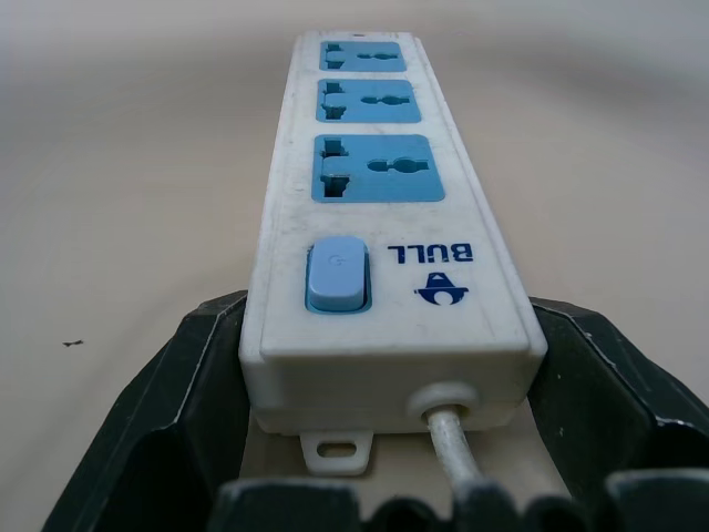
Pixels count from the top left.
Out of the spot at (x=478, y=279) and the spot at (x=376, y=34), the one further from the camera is the spot at (x=376, y=34).
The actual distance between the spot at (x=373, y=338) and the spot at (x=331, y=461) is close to 3 centimeters.
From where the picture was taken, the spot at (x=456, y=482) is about 7 centimeters away.
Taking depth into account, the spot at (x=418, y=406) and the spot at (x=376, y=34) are 16 centimeters apart.
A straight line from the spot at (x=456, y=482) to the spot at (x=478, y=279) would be 4 centimeters long.
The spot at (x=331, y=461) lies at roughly 9 centimeters from the camera.
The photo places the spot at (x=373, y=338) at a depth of 7 centimeters.
